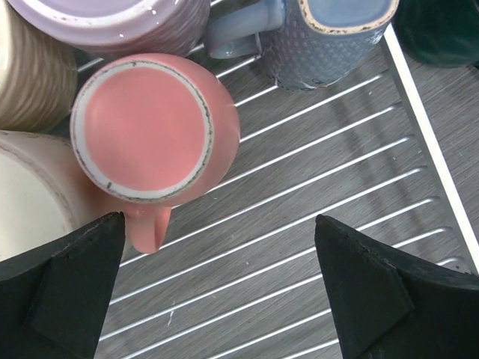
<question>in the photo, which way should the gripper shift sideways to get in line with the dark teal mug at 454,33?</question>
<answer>Right.</answer>
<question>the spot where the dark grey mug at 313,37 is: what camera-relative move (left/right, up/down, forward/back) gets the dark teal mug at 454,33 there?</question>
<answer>10.5 cm left; 3.0 cm down; 6.0 cm back.</answer>
